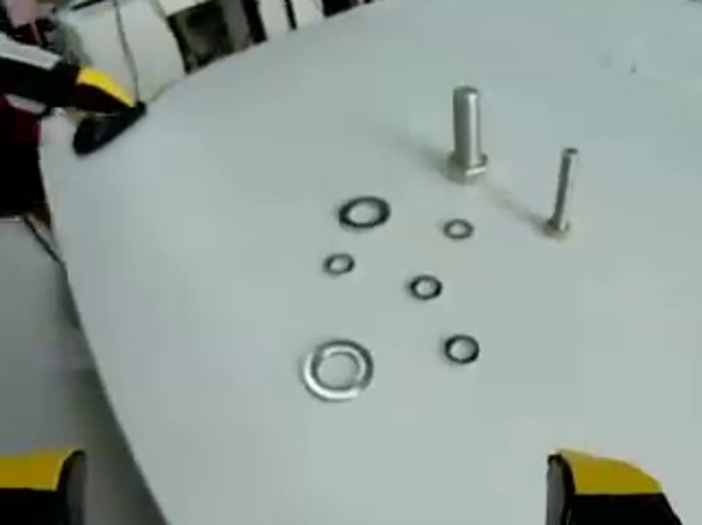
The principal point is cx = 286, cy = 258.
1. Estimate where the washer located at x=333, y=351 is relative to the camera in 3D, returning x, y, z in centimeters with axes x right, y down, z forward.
(2.0, 4.8, 23.5)
